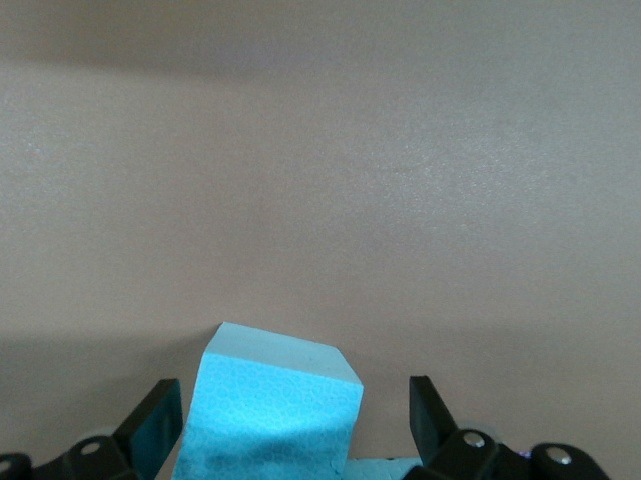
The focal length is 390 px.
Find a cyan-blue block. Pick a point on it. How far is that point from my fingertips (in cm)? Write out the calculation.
Where the fingertips would meet: pixel (297, 382), depth: about 16.4 cm
Cyan-blue block: pixel (276, 400), depth: about 13.5 cm
Forward = object depth - fingertip depth = 13.5 - 16.4 = -2.9 cm
Right of the fingertips: about -0.5 cm
Down from the fingertips: about -0.4 cm
Total distance = sqrt(forward^2 + right^2 + down^2) = sqrt((-2.9)^2 + (-0.5)^2 + (-0.4)^2) = 3.0 cm
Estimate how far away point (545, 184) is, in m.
0.218
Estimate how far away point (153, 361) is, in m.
0.191
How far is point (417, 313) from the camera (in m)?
0.207
